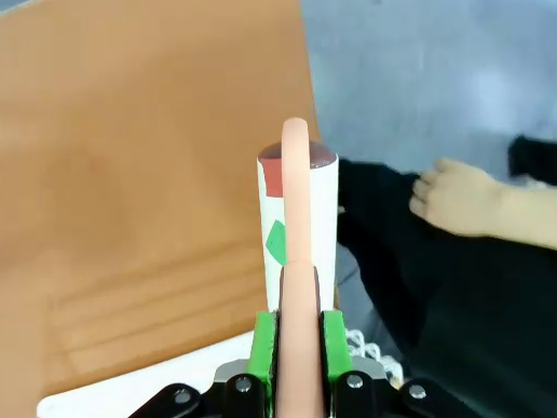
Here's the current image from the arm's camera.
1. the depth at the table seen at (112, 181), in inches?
Around 14.6 in.
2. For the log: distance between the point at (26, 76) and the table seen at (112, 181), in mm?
Around 143 mm.
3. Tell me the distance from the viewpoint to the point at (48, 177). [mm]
Around 345 mm.
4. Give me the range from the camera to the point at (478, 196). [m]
Around 0.419 m.
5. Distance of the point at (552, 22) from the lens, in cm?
Around 168.1 cm.
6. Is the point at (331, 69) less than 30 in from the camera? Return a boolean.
False
